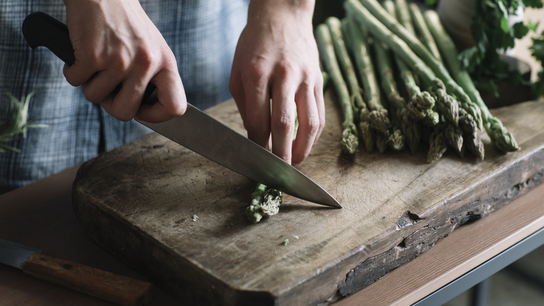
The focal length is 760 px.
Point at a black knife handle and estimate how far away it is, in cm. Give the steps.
Location: (60, 42)
Edges: (25, 20), (153, 101)
Span in the image = √((153 - 25)² + (101 - 20)²) = 151 px
Real span ≈ 12.0 cm
Distance = focal length × real span / span in the image = 760 × 12.0 / 151 = 60.4 cm
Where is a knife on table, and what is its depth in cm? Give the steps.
Location: (195, 126)
Edges: (25, 23), (340, 207)
Span in the image = √((340 - 25)² + (207 - 23)²) = 365 px
Real span ≈ 30.3 cm
Distance = focal length × real span / span in the image = 760 × 30.3 / 365 = 63.1 cm
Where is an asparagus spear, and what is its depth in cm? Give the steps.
Location: (469, 86)
Edges: (425, 12), (509, 150)
Span in the image = √((509 - 425)² + (150 - 12)²) = 162 px
Real span ≈ 17.0 cm
Distance = focal length × real span / span in the image = 760 × 17.0 / 162 = 79.8 cm
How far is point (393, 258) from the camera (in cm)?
61.9
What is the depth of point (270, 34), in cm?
67.4
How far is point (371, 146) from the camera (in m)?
0.712
